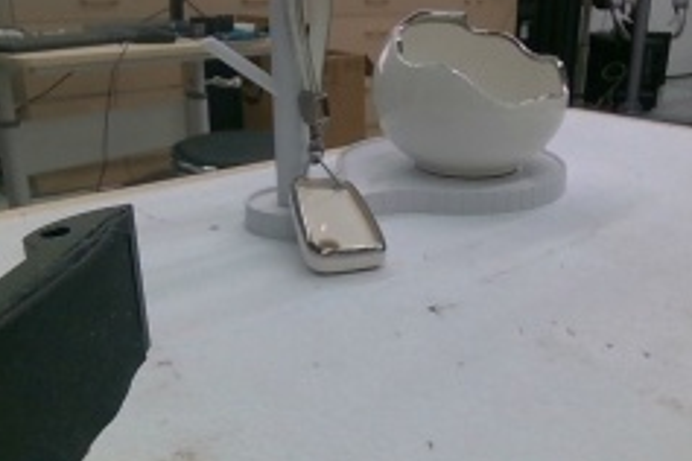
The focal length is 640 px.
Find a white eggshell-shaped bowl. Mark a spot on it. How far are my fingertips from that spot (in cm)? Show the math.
Where the fingertips would meet: pixel (436, 240), depth ≈ 11.4 cm
White eggshell-shaped bowl: pixel (471, 94), depth ≈ 38.8 cm
Forward = object depth - fingertip depth = 38.8 - 11.4 = 27.4 cm
Right of the fingertips ≈ 4.5 cm
Down from the fingertips ≈ -7.1 cm
Distance = √(forward² + right² + down²) = √(27.4² + 4.5² + (-7.1)²) = 28.7 cm
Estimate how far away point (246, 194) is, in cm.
43.4
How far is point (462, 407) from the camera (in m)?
0.21
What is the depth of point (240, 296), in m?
0.29
